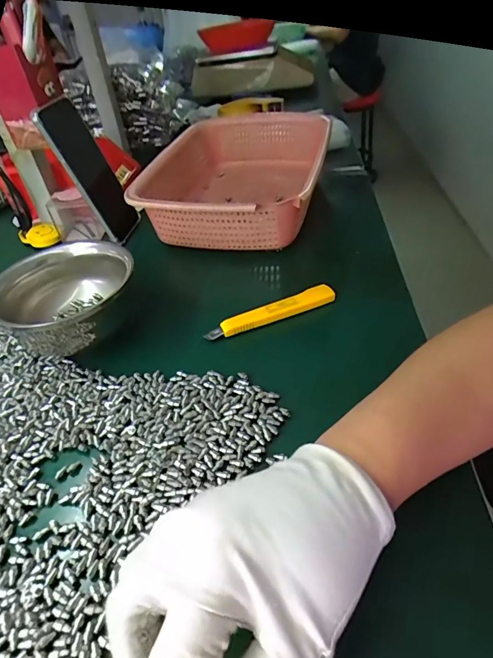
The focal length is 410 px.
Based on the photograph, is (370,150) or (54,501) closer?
(54,501)

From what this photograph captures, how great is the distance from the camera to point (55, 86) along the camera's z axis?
1.539ft

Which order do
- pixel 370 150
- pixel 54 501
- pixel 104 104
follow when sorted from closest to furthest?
pixel 54 501, pixel 104 104, pixel 370 150

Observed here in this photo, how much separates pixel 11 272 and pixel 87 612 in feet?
0.89

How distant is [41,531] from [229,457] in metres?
0.12

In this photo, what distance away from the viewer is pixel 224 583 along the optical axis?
0.475ft

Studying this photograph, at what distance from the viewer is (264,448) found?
28.1cm

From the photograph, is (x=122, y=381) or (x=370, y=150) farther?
(x=370, y=150)

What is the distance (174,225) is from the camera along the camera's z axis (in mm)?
466

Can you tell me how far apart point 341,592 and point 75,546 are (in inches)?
6.58

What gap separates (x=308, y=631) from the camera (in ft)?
0.48

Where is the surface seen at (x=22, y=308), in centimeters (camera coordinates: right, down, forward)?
(-19.4, -1.7, 35.2)

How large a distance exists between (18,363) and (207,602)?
1.003 feet

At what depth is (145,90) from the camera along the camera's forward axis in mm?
725

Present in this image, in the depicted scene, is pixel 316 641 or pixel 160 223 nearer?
pixel 316 641

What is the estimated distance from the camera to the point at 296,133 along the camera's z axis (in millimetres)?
601

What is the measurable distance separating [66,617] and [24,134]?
0.47 meters

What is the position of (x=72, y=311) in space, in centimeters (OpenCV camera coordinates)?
(-17.5, -1.7, 40.7)

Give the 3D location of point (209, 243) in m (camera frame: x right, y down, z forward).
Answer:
(-0.043, -0.100, 0.472)

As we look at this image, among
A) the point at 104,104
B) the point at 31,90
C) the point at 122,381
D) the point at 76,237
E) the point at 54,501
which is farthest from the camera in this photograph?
the point at 104,104

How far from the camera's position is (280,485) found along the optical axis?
0.575 ft

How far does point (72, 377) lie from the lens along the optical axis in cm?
35.1

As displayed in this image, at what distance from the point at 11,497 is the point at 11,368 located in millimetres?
134
